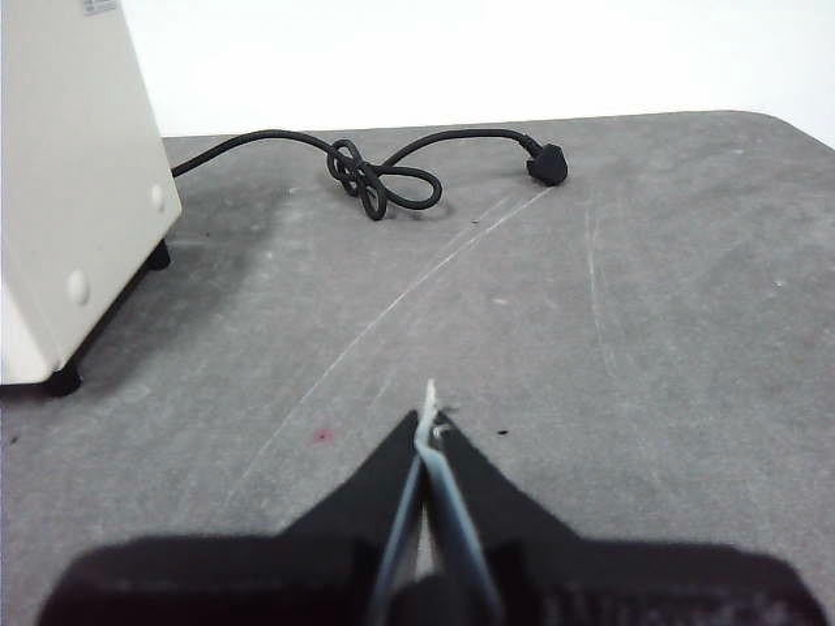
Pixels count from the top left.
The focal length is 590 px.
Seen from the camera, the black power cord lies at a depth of 510 mm.
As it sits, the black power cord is 45 mm tall.
